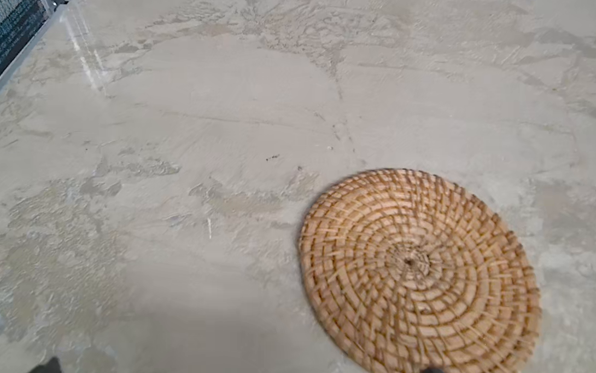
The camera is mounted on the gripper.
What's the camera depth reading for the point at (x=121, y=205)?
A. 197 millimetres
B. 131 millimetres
A. 197 millimetres
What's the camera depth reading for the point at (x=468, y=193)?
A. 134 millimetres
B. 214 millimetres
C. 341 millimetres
B. 214 millimetres
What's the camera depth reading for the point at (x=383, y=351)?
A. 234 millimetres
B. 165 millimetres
B. 165 millimetres
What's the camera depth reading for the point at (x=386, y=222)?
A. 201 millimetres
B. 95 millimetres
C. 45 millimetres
A. 201 millimetres
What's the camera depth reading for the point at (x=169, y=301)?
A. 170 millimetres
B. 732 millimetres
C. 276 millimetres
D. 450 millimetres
A. 170 millimetres
